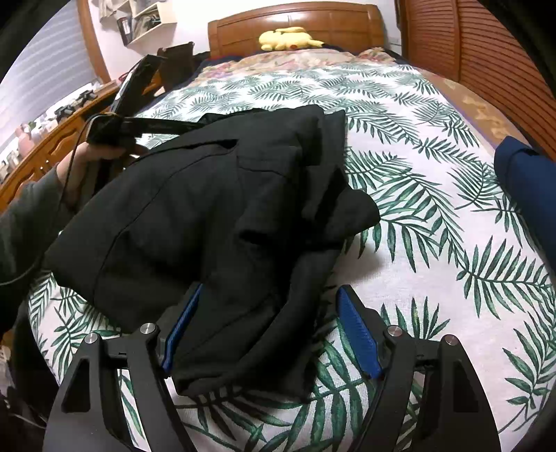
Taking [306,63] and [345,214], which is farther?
[306,63]

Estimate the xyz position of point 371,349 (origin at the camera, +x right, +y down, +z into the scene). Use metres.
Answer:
(0.036, 0.043, 0.063)

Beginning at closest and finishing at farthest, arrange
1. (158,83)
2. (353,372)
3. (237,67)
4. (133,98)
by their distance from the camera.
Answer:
(353,372)
(133,98)
(237,67)
(158,83)

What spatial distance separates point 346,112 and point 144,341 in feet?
1.265

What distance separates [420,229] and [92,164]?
0.354 meters

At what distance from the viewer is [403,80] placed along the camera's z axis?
0.370 meters

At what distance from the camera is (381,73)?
44.8 centimetres

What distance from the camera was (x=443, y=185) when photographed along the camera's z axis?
17.1 centimetres

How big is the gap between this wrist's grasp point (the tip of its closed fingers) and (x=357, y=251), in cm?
6.2

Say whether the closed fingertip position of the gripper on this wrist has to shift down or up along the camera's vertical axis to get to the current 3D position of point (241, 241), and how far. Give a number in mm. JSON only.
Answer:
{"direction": "up", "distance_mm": 31}

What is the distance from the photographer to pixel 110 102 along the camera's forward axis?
1.024 meters

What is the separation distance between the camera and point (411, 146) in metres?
0.229

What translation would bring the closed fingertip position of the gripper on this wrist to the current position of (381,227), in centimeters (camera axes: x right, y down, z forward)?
(8.2, -3.9, 1.7)

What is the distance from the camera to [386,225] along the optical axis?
0.146m

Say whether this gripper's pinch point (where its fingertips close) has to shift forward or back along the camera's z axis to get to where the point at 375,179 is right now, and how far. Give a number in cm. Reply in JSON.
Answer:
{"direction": "forward", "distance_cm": 6.4}

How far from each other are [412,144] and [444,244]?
0.591 feet

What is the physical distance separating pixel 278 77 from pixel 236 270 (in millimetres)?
829

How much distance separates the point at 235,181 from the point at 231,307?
0.215ft

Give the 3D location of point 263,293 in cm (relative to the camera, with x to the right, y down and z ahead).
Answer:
(-0.4, 3.0, 9.9)

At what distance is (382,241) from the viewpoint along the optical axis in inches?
5.33

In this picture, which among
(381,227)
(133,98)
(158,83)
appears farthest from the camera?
(158,83)

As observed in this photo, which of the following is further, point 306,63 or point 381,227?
point 306,63

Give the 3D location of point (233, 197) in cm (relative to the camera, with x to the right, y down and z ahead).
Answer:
(-2.0, -1.7, 11.1)

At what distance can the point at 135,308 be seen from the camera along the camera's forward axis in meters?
0.100

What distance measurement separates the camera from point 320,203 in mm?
114

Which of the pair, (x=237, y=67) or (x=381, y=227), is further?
(x=237, y=67)

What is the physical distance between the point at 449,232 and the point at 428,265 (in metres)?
0.054
